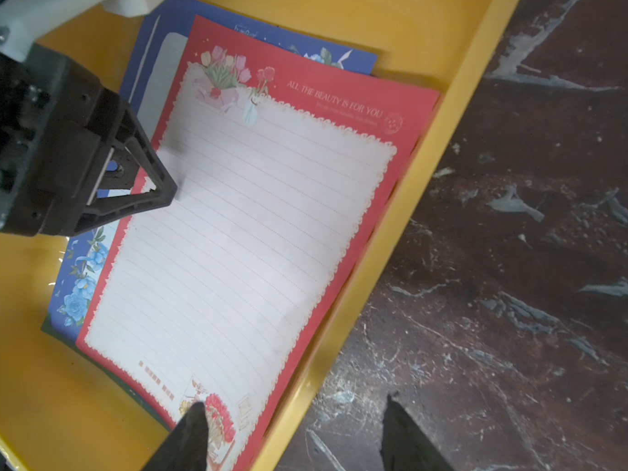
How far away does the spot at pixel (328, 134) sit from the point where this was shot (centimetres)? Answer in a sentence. The spot at pixel (328, 134) sits about 18 cm away.
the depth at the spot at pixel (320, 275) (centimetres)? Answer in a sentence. The spot at pixel (320, 275) sits about 18 cm away.
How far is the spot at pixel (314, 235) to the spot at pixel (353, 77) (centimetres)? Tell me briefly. Somewhere around 9 cm.
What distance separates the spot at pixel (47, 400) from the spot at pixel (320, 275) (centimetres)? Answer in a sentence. I'd say 21 cm.
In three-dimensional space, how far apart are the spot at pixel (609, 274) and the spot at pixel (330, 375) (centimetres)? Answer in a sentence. It's about 15 cm.
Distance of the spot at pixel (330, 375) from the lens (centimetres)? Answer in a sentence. I'd estimate 19 cm.
